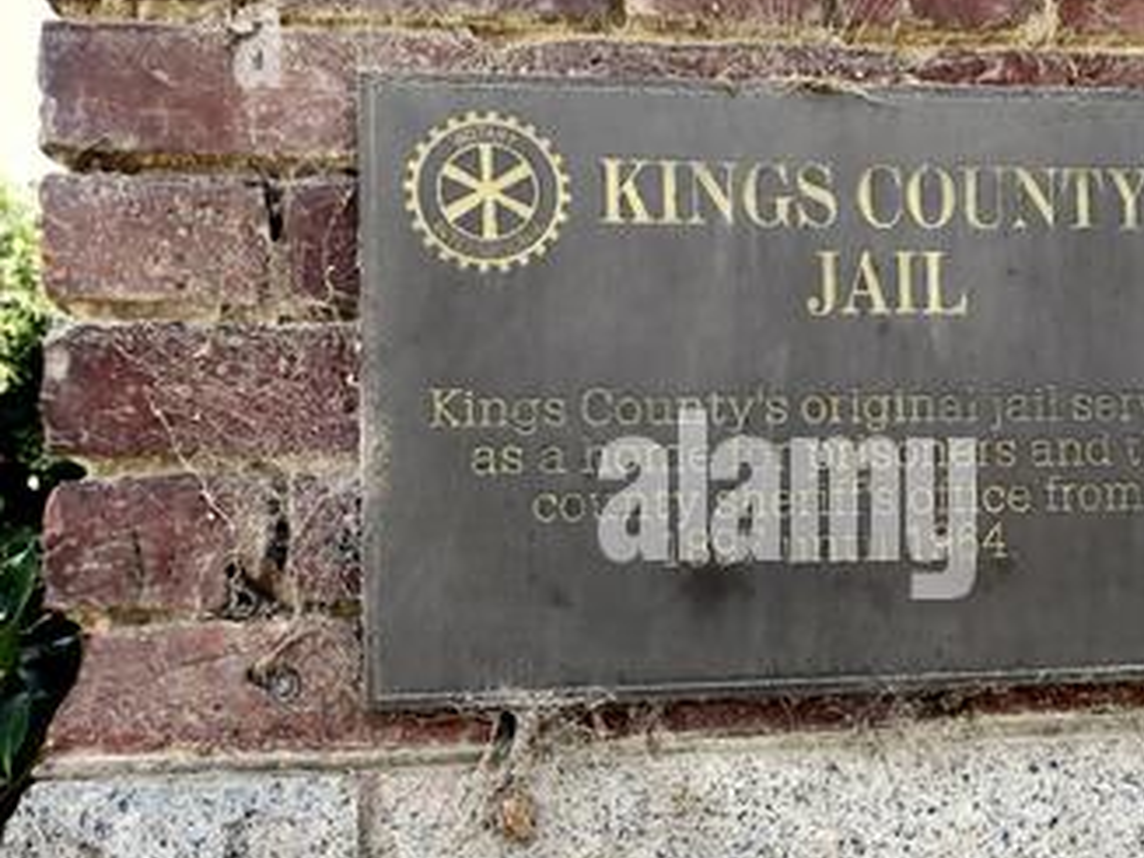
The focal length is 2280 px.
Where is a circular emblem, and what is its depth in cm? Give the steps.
Position in the image: (488, 190)
Endpoints: (411, 162), (561, 222)
Size in pixels = sqrt((561 - 411)^2 + (222 - 162)^2) = 162 px
Physical size: about 7.9 cm
Distance from the camera = focal length * physical size / size in pixels = 2280 * 7.9 / 162 = 111.2 cm
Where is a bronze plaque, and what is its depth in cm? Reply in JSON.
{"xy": [809, 386], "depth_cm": 113.8}
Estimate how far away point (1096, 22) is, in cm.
118.5
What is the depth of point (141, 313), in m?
1.111
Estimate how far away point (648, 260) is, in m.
1.126
